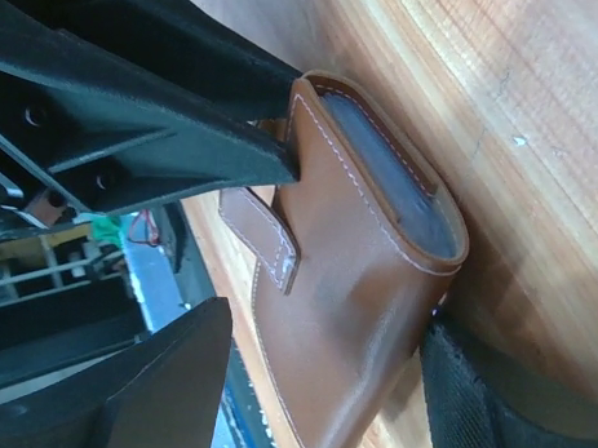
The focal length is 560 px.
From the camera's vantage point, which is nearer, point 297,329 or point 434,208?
point 434,208

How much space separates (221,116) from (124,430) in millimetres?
92

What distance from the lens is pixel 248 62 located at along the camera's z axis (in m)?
0.16

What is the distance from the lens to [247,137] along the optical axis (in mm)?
149

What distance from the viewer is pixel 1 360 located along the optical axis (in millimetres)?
4082

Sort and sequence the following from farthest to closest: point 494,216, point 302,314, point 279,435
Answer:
point 279,435
point 302,314
point 494,216

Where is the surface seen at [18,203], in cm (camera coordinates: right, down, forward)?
(-9.0, -0.7, 18.7)

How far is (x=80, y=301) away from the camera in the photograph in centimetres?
523.1

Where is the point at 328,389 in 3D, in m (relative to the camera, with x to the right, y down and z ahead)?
(0.009, 0.047, 0.156)

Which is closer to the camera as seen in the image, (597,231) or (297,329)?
(597,231)

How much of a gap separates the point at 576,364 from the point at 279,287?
0.09 metres

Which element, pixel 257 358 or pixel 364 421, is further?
pixel 257 358

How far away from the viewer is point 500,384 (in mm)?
83

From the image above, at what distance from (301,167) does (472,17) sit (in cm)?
6.1

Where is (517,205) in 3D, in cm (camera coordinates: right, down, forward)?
(4.4, -0.4, 10.8)

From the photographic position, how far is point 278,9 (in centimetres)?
18.8

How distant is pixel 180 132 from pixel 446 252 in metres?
0.08

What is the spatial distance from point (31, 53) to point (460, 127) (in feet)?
0.34

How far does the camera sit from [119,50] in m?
0.17

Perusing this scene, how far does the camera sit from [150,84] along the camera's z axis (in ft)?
0.49

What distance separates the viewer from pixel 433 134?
0.416ft

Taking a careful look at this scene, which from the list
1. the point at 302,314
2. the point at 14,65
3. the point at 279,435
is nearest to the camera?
the point at 14,65

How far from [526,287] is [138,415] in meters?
0.08
